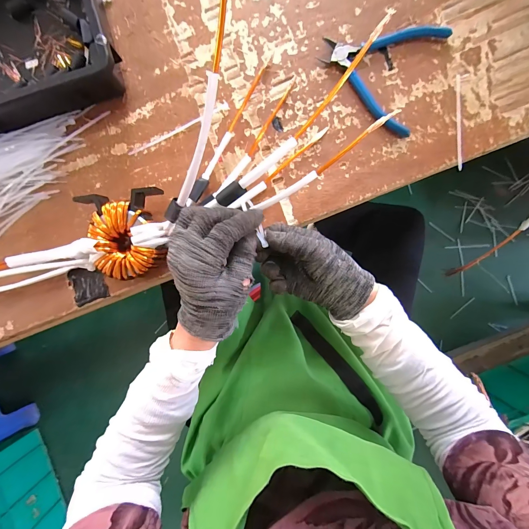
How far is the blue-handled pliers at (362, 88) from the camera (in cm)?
32.9
